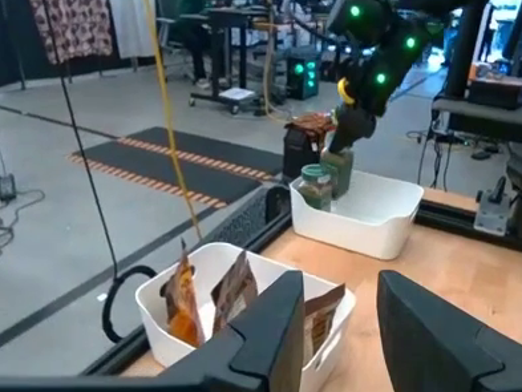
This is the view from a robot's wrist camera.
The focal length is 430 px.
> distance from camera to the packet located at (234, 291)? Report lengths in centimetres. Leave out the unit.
38.5
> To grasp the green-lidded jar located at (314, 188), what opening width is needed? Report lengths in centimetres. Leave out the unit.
5.2
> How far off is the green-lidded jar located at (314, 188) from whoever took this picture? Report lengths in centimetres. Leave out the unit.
66.7
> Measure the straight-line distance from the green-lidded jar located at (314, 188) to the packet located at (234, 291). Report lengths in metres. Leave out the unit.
0.315
